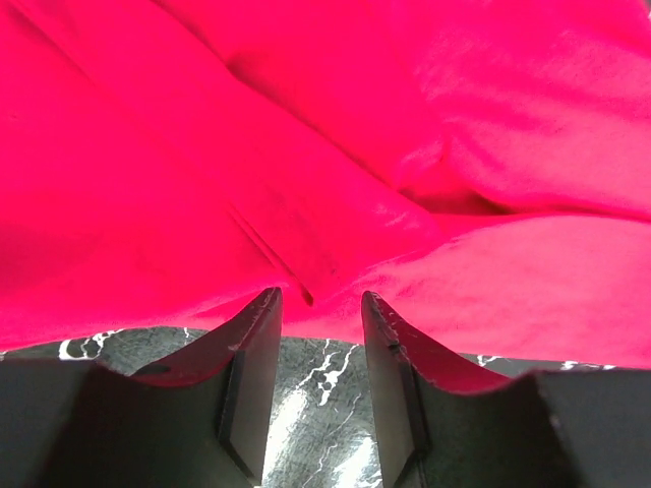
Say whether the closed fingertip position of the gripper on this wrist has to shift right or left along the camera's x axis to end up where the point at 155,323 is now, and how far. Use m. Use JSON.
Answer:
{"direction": "left", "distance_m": 0.066}

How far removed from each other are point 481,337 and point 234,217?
0.576 ft

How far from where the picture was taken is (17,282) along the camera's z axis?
14.0 cm

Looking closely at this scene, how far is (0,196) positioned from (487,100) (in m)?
0.197

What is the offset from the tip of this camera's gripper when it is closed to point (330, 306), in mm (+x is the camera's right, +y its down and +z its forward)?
(3, 10, 48)

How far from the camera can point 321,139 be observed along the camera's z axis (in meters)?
0.158

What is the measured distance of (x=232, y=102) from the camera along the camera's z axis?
148 mm

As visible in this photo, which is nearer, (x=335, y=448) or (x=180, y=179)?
(x=180, y=179)

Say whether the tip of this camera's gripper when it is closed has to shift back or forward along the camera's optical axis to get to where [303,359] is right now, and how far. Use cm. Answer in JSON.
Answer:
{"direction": "forward", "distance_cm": 7.3}

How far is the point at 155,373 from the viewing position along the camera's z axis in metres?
0.069

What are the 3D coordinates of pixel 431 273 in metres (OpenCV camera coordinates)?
(0.057, 0.014, 0.214)

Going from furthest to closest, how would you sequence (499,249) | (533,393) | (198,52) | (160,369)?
(499,249)
(198,52)
(160,369)
(533,393)

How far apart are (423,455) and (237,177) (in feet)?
0.388

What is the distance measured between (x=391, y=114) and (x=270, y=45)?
5.6 cm

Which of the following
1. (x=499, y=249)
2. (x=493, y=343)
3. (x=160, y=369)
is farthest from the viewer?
(x=493, y=343)

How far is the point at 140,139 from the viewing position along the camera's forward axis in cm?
14.8

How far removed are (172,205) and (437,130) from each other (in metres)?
0.117

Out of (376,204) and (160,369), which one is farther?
(376,204)

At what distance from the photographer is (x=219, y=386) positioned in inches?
2.59

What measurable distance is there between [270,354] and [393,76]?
121mm

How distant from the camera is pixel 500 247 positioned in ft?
0.716

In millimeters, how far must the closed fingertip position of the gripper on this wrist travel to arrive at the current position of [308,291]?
12

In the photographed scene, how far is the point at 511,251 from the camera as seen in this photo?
22.2 cm

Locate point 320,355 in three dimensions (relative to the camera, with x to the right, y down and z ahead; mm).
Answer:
(-3, 61, 224)

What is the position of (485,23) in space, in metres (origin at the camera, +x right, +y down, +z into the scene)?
(0.067, -0.094, 0.165)

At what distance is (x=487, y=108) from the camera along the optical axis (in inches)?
6.93

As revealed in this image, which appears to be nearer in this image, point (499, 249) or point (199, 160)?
point (199, 160)
